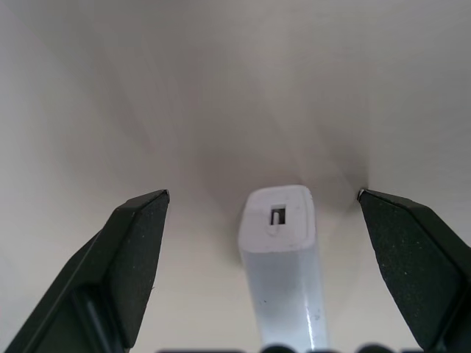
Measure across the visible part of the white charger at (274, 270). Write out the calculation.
True size ≈ 2.2 cm
Opposite edges: (247, 274), (318, 266)
Size in the image = √((318 − 247)² + (274 − 266)²) = 71 px
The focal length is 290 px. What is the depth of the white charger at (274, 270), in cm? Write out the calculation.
Distance = focal length × true size / size in the image = 290 × 2.2 / 71 = 9.0 cm
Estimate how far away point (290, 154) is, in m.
0.107
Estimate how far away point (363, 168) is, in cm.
10.4
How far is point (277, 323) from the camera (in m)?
0.097
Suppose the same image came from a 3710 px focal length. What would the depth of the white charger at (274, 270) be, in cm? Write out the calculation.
Distance = focal length × true size / size in the image = 3710 × 2.2 / 71 = 115.0 cm
